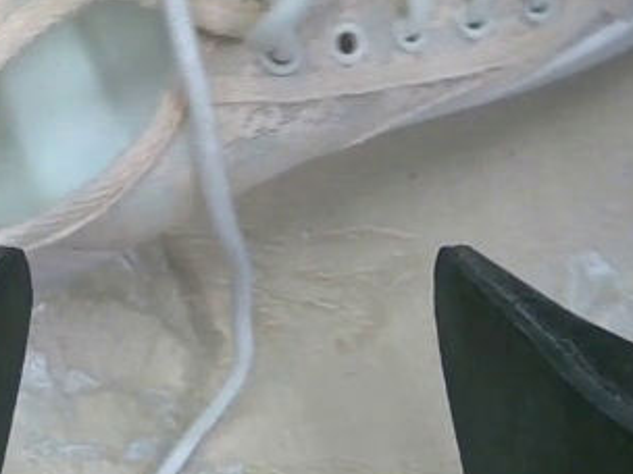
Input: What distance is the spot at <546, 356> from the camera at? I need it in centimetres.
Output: 10.0 cm.
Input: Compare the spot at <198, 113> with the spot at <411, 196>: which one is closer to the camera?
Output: The spot at <198, 113>.
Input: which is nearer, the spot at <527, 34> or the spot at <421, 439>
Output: The spot at <527, 34>.
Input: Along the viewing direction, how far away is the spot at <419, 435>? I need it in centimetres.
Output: 26.4 cm.
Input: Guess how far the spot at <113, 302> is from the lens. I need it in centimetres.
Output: 24.9 cm.
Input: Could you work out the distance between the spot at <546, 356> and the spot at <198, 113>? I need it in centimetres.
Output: 9.5 cm.
